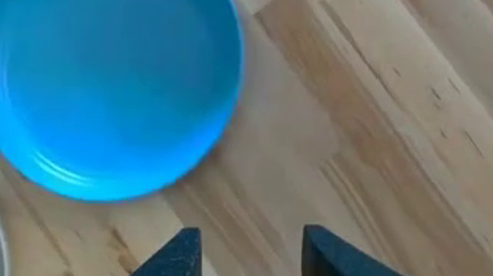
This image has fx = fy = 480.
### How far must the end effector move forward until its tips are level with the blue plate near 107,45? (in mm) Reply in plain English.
Along the tool axis, the blue plate near 107,45 sits beyond the tool tip by 278 mm.

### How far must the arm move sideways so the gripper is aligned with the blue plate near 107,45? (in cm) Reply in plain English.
The sideways correction needed to align the end effector with the blue plate near 107,45 is 8.8 cm to the left.

